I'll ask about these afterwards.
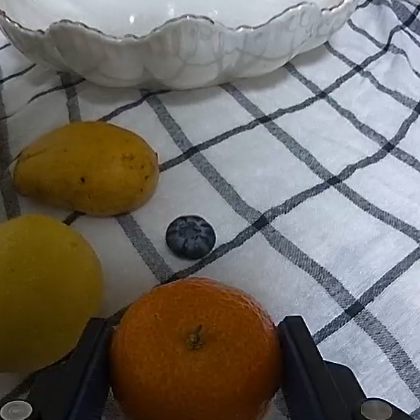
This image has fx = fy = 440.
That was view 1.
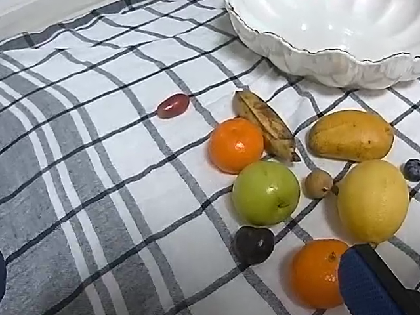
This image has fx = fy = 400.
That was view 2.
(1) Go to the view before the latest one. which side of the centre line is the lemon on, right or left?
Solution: Left.
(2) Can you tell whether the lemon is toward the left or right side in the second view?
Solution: Right.
